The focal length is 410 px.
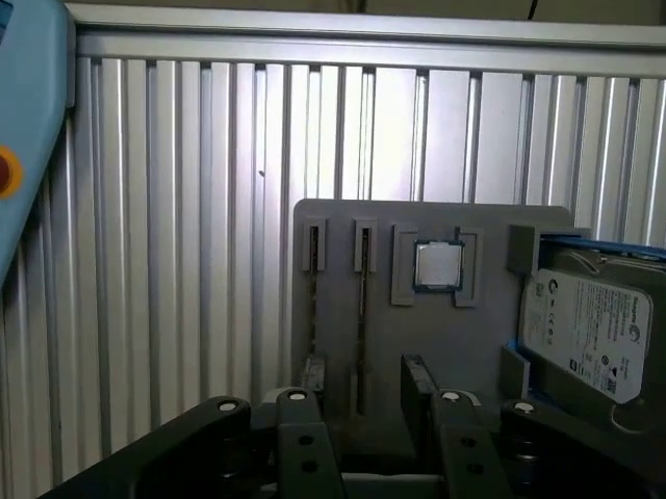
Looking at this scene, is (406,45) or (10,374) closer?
(406,45)

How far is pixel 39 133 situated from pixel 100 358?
6.69 inches

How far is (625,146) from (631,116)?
0.071 feet

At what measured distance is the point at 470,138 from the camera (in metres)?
0.305

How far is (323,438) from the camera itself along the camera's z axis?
9.2 centimetres

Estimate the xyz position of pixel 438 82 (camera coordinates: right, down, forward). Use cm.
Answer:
(7.7, -12.6, 30.0)

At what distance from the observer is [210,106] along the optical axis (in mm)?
302

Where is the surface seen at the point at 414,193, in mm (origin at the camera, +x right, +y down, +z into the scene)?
(60, -45, 308)

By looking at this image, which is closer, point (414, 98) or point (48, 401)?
point (414, 98)

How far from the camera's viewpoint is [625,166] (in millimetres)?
309

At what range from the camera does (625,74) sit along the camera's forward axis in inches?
11.86

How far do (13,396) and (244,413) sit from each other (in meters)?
0.323

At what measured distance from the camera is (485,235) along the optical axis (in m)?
0.304

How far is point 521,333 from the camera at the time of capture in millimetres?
302

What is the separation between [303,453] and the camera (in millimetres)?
86

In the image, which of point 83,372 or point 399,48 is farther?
point 83,372

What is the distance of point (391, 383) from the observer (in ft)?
1.033

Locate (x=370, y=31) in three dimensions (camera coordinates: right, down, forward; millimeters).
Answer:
(27, -161, 294)

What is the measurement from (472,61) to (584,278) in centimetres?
17.3

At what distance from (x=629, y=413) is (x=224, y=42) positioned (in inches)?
13.28

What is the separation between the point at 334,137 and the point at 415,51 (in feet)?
0.281
